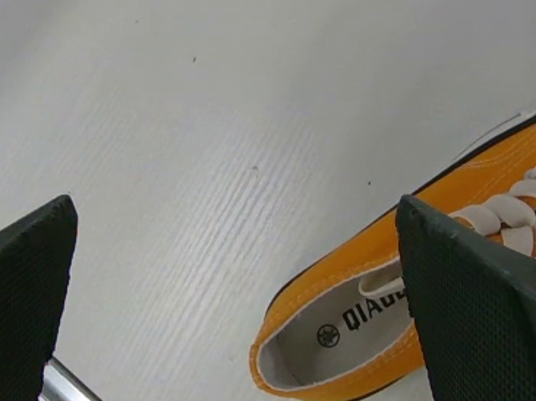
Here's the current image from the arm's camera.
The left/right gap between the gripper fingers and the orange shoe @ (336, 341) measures 2.0 in right.
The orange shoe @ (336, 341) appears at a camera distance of 11.3 in.
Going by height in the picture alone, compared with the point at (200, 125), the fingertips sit lower.
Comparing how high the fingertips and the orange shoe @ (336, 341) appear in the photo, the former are higher.
